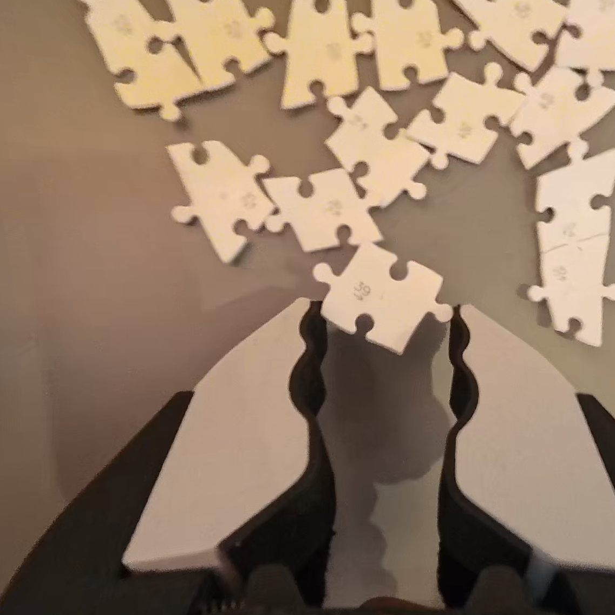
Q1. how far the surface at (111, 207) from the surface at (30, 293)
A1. 39 mm

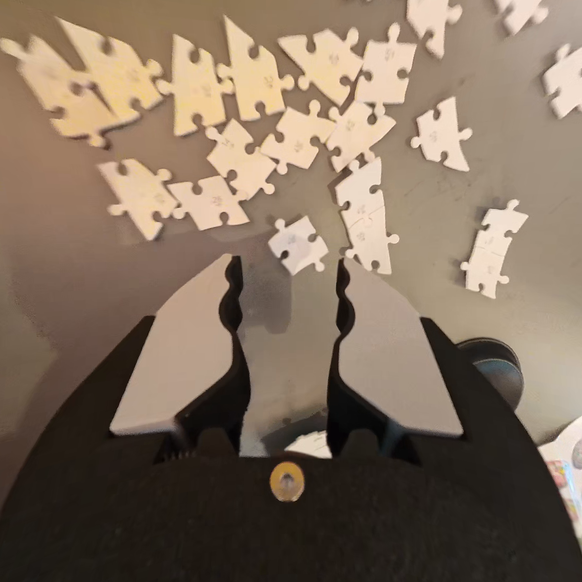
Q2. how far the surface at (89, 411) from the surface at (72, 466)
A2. 12 mm

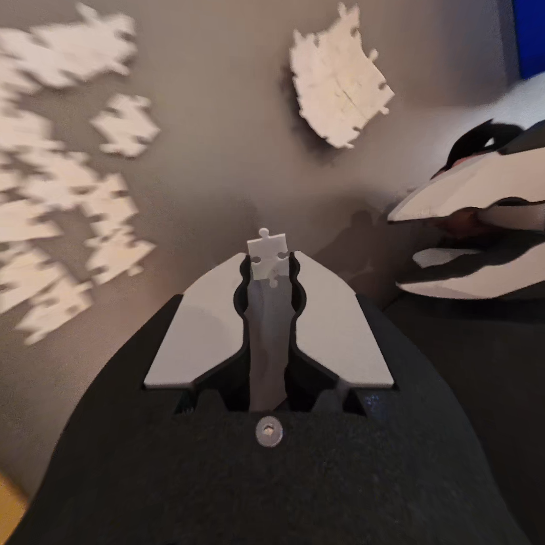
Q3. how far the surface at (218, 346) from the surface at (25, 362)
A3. 173 mm

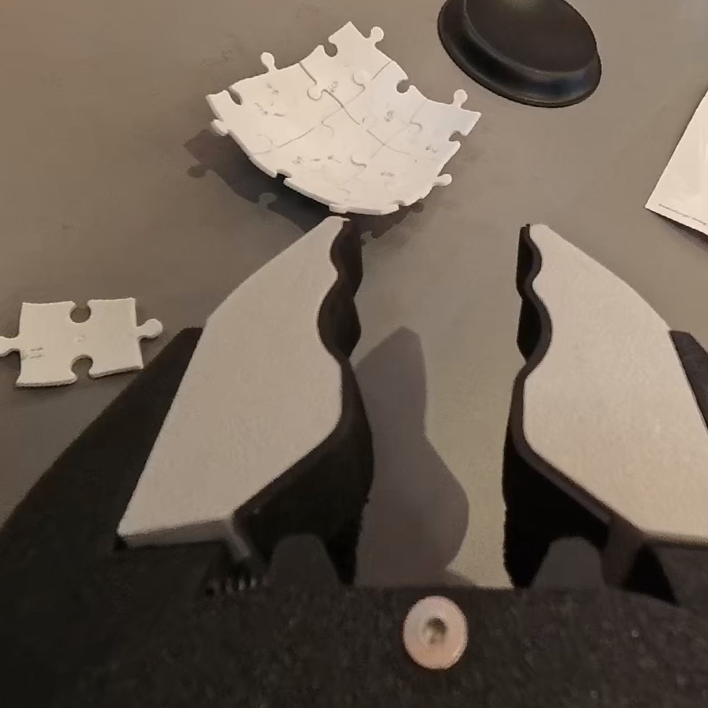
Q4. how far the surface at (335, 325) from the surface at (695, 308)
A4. 178 mm

